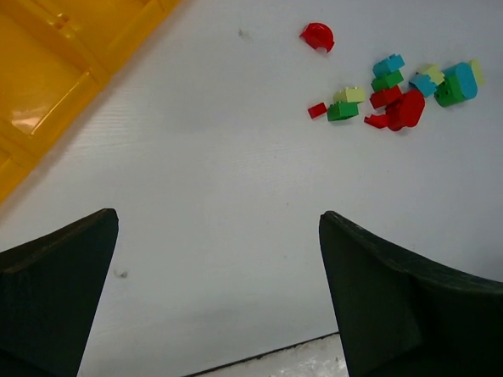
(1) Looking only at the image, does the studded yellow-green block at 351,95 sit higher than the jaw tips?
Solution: Yes.
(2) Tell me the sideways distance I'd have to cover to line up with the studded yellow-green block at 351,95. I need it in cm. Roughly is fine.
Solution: 18 cm to the right, roughly.
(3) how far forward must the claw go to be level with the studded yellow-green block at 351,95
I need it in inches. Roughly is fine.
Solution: About 12 in along the axis.
